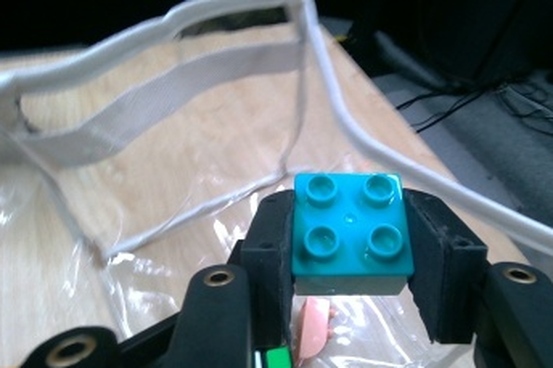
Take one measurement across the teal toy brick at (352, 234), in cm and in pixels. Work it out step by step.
True span ≈ 3.6 cm
Edge pixels: (352, 174), (352, 294)
Apparent span = 294 − 174 = 120 px
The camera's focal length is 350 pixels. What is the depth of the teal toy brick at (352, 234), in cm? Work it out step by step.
Distance = focal length × true span ÷ apparent span = 350 × 3.6 ÷ 120 = 10.5 cm
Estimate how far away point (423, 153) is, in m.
0.440
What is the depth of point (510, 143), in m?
1.456
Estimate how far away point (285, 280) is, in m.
0.076
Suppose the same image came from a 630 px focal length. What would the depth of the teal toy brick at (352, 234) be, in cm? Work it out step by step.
Distance = focal length × true span ÷ apparent span = 630 × 3.6 ÷ 120 = 18.9 cm
